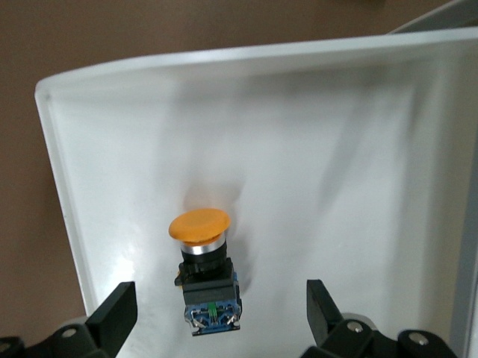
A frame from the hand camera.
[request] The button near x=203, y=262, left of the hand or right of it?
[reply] Left
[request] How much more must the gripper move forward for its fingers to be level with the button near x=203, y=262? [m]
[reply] 0.009m
